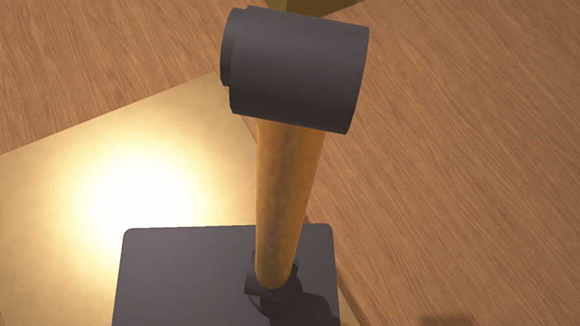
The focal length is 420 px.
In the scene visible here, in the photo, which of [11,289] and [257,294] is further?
[11,289]

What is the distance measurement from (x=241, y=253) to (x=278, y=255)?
33.1cm

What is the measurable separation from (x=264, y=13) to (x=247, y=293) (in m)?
0.545

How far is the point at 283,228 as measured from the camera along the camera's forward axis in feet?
1.544

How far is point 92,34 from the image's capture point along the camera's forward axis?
6.509 feet

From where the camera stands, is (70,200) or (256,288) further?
(70,200)

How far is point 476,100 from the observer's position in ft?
6.378

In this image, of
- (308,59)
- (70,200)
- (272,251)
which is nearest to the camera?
(308,59)

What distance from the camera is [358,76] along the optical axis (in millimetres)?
258

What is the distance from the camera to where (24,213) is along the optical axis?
2.870ft

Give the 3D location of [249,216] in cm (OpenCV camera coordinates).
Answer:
(-8.7, 11.4, 89.8)

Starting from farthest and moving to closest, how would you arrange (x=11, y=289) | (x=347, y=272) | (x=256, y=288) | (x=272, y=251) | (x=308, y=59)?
(x=347, y=272), (x=11, y=289), (x=256, y=288), (x=272, y=251), (x=308, y=59)

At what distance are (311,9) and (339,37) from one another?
1.870 meters

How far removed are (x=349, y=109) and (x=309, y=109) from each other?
0.026m

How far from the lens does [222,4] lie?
2.106 m

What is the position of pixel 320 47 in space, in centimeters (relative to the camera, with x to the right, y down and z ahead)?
(1.9, -7.1, 25.9)

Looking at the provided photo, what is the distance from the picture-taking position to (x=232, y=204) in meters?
0.907

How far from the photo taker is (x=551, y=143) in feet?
6.133

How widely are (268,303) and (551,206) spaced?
1.473 meters

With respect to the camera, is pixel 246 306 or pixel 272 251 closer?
pixel 272 251

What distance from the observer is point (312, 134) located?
31.9 cm

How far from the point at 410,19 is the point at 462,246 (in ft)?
3.833

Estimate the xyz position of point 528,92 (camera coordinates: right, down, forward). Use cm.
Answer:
(112.6, -33.1, 197.8)
